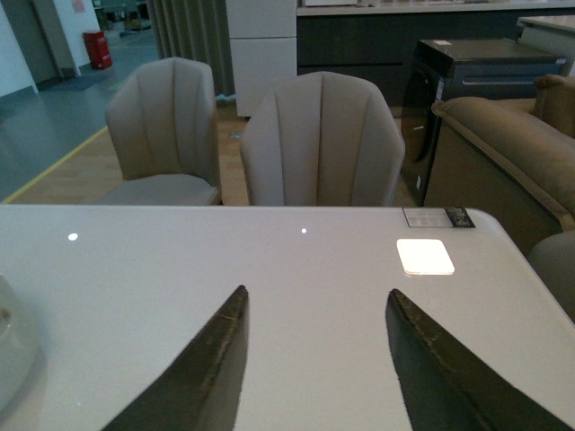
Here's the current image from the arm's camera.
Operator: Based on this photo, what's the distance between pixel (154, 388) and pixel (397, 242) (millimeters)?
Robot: That's roughly 693 millimeters.
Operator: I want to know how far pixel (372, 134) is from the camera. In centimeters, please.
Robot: 100.4 centimeters from the camera.
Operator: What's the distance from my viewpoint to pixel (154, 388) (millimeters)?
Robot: 64 millimeters.
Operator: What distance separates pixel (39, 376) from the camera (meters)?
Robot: Around 0.464 meters.
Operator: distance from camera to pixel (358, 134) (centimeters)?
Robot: Close to 102.0 centimeters.
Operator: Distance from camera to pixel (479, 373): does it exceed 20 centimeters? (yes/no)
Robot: no
